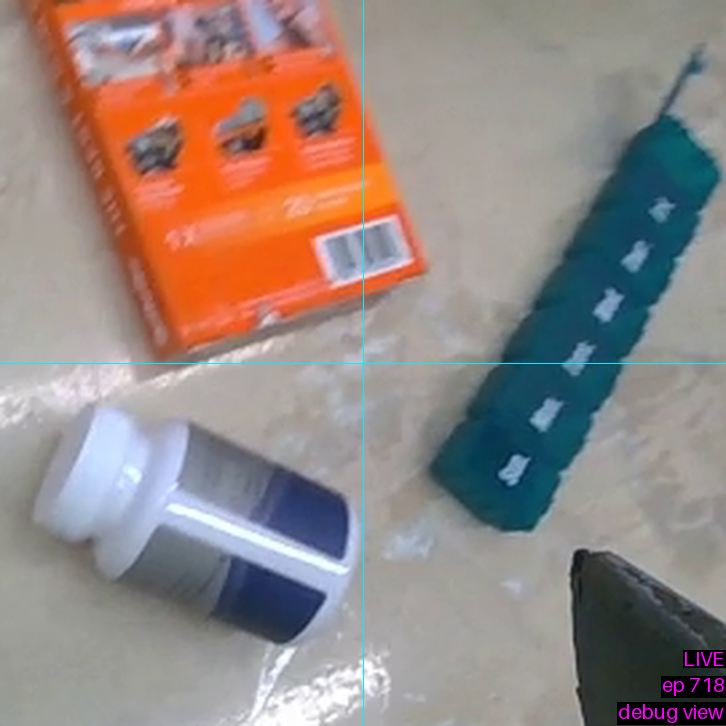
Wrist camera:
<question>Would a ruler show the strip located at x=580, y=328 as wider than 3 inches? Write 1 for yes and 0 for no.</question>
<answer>0</answer>
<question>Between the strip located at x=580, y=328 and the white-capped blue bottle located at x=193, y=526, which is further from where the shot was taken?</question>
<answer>the strip</answer>
